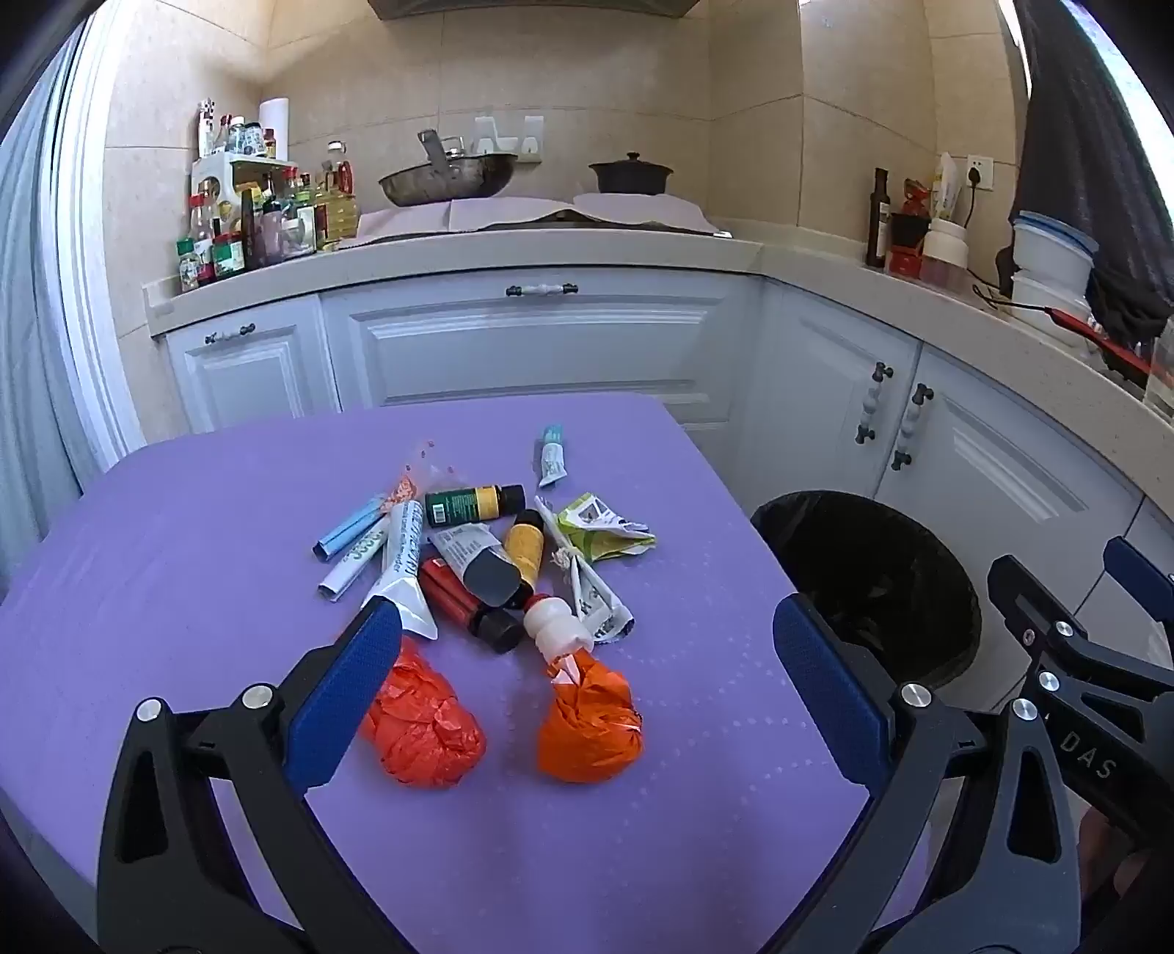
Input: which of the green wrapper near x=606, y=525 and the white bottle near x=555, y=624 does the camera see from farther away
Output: The green wrapper is more distant.
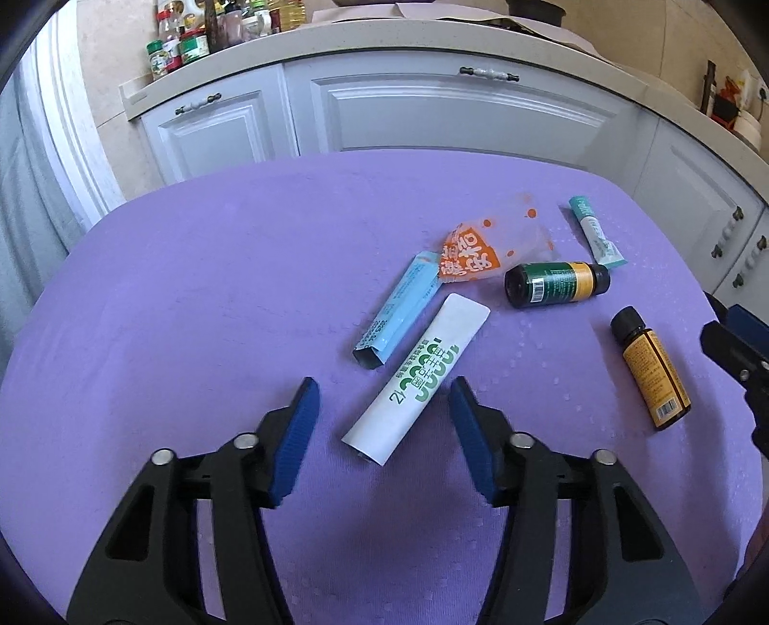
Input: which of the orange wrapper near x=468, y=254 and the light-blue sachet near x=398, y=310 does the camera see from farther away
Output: The orange wrapper is more distant.
